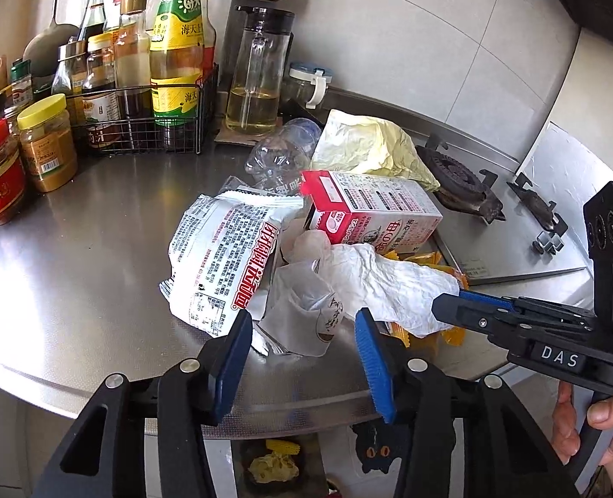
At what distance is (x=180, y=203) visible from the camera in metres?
0.246

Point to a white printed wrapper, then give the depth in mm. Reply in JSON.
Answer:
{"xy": [224, 264], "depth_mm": 140}

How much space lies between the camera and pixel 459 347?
0.207 metres

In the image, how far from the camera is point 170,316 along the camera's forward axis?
0.169 m

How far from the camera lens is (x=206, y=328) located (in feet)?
0.444

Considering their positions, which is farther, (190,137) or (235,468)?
(235,468)

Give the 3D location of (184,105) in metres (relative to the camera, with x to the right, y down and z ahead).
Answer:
(-0.147, -0.173, 0.261)

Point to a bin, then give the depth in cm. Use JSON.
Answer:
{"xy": [280, 471], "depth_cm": 54.8}

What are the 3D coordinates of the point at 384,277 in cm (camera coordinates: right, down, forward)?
(5.9, 2.1, 19.2)

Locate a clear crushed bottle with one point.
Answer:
(284, 152)

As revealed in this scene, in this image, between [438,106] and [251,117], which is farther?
[438,106]

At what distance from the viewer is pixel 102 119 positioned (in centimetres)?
23.4

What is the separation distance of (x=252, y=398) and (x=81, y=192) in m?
0.290

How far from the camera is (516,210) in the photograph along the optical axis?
1.529 ft

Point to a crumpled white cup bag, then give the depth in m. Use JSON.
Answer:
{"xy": [305, 312], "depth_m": 0.150}

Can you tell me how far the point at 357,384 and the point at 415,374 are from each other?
117 mm

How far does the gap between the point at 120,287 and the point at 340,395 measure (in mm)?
184

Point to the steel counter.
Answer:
[69, 273]

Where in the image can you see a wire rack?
(151, 101)

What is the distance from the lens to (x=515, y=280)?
0.977 ft

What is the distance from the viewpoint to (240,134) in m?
0.360

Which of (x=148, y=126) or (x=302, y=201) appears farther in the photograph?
(x=148, y=126)

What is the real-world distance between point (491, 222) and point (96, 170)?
0.604 meters
